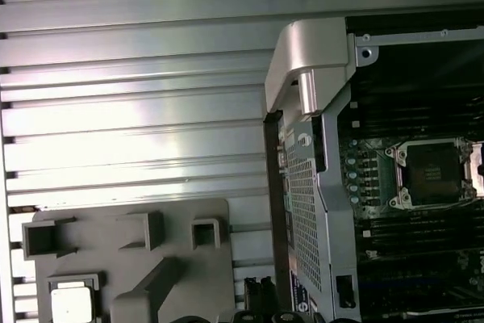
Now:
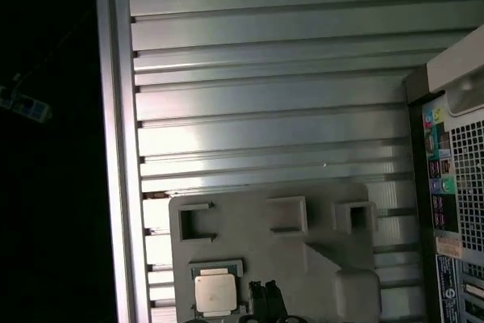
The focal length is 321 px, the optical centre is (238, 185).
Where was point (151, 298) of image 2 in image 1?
[16, 310]
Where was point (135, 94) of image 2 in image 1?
[2, 110]
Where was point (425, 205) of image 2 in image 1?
[279, 221]
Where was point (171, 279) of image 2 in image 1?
[34, 292]
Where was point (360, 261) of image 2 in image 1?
[219, 275]
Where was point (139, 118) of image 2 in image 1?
[5, 134]
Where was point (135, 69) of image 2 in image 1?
[1, 85]
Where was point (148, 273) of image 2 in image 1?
[14, 285]
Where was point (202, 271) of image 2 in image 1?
[59, 285]
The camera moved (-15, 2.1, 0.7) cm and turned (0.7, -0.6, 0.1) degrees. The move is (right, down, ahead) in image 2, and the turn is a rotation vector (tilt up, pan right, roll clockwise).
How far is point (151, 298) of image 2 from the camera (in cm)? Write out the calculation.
Match in image 1: (16, 310)
Lens distortion: small
Corrected for the turn = (16, 310) rotated by (-0.7, 0.6, -0.1) degrees = (20, 314)
Parallax in x = 20 - 151 = -131 px
Pixels from centre = 20 - 238 = -218 px
Depth = (focal length * move right - pixels from centre * move ahead) / parallax = (321 * (-15) - (-218) * 0.7) / (-131) = (-4815 - (-152.6)) / (-131) = -4662.4 / (-131) = 35.6 cm
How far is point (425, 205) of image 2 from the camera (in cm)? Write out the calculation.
Match in image 1: (279, 221)
Lens distortion: small
Corrected for the turn = (279, 221) rotated by (-0.7, 0.6, -0.1) degrees = (283, 225)
Parallax in x = 283 - 425 = -142 px
Pixels from centre = 283 - 238 = 45 px
Depth = (focal length * move right - pixels from centre * move ahead) / parallax = (321 * (-15) - 45 * 0.7) / (-142) = (-4815 - 31.5) / (-142) = -4846.5 / (-142) = 34.1 cm
